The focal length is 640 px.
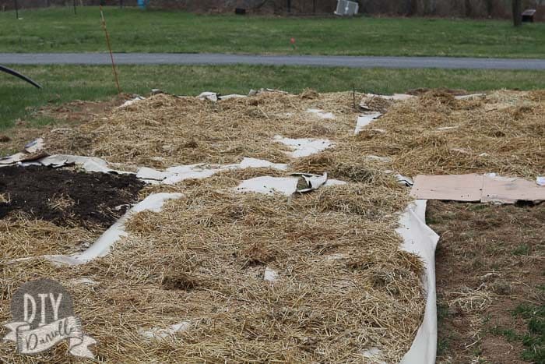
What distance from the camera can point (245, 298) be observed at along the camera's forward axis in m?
4.09

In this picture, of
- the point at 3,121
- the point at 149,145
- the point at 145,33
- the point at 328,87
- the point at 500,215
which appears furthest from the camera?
the point at 145,33

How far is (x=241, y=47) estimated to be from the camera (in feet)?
65.7

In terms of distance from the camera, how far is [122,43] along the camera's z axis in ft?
70.2

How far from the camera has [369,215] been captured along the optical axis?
216 inches

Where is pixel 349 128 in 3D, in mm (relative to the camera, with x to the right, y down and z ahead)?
(1047, -726, 8633)

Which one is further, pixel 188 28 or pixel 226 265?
pixel 188 28

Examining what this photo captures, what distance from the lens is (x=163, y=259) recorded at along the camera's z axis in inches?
182

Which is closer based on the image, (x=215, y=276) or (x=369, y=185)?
(x=215, y=276)

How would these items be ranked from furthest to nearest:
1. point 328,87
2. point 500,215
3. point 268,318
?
point 328,87 → point 500,215 → point 268,318

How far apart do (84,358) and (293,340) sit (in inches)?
45.2

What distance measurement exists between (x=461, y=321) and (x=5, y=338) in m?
2.74

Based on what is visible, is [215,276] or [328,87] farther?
[328,87]

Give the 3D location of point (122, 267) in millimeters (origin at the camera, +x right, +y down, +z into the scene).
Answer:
(-1067, 609, 4547)

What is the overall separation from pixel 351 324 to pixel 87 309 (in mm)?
1609

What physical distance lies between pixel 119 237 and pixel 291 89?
25.1 feet

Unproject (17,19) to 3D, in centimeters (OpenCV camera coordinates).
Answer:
(-1148, -729, 2877)

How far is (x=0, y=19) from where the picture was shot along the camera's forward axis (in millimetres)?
28906

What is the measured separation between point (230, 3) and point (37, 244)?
1067 inches

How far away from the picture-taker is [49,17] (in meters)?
29.5

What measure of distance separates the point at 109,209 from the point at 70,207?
33 centimetres

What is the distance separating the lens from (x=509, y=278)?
4.57 m

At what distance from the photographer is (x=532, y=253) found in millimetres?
4906
